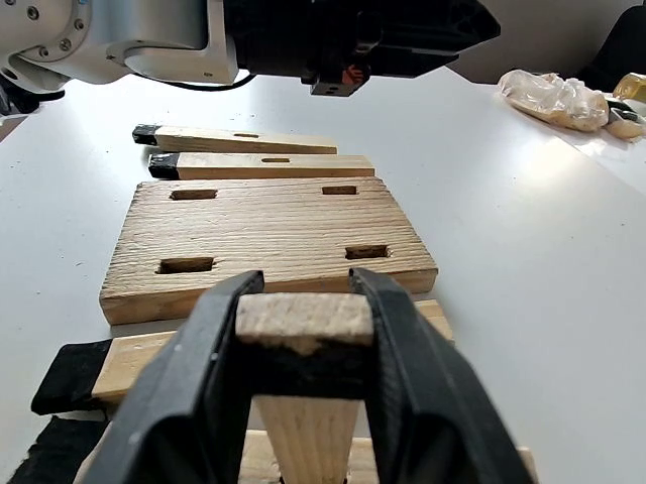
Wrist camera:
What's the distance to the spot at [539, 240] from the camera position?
29.8 cm
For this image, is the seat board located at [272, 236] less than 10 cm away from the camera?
No
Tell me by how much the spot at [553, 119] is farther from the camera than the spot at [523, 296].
27.5 cm
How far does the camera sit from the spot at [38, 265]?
22.9 cm
